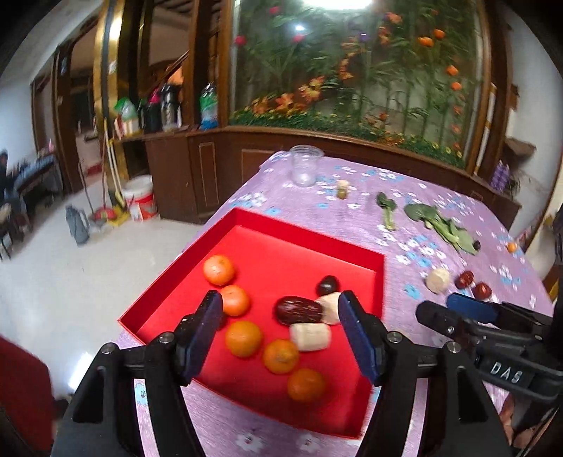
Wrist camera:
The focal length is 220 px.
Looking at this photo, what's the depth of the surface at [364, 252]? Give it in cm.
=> About 28.2 cm.
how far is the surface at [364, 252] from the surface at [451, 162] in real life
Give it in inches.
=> About 57.3 in.
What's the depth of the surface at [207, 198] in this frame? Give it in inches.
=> About 60.6 in.
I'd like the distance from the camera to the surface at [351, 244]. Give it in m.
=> About 0.283 m.
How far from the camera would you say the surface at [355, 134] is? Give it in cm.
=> About 120.7 cm.
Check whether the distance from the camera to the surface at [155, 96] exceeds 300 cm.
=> Nope.
